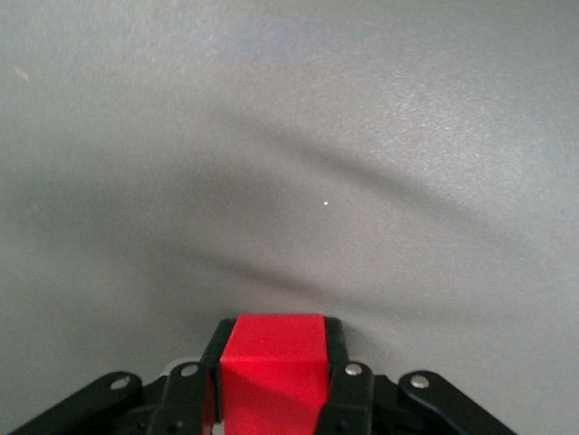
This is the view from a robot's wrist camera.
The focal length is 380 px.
Give me the depth of the spot at (236,262). Use m.
Depth: 0.154 m.
Which is farther from the spot the photo was taken from, the spot at (281,398) or the spot at (341,244)?
Looks like the spot at (341,244).
how far is it the spot at (281,398) to the spot at (236,262)
Use m.
Somewhere around 0.055 m.
Guess how far the spot at (270,123) is from the lens. Use m.
About 0.147 m from the camera.
